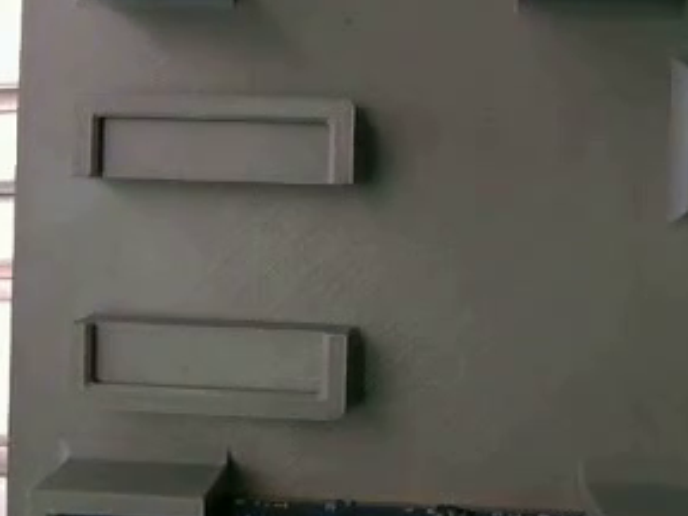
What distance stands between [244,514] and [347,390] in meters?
0.033

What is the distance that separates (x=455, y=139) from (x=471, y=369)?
0.049m

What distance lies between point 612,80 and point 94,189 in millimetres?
114

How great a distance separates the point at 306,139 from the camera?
0.632 ft

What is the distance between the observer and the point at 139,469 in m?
0.201

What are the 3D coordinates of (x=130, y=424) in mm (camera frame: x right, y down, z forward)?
(-46, 36, 208)

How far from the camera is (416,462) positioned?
0.205m

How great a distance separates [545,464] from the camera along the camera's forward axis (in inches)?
8.02

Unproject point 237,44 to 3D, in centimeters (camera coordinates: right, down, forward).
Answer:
(-2.3, -4.6, 20.2)

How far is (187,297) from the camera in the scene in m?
0.206

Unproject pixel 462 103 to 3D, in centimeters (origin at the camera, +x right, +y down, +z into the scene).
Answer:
(2.5, -3.3, 19.9)

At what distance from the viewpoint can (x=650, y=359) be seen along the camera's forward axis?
0.659 ft

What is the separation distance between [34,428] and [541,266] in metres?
0.115

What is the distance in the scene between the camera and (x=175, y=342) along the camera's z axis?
197 millimetres

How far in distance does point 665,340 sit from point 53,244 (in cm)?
13.3

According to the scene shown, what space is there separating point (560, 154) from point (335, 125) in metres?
0.048

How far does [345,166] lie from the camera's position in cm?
19.1

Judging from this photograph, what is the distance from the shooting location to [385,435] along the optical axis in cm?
20.5
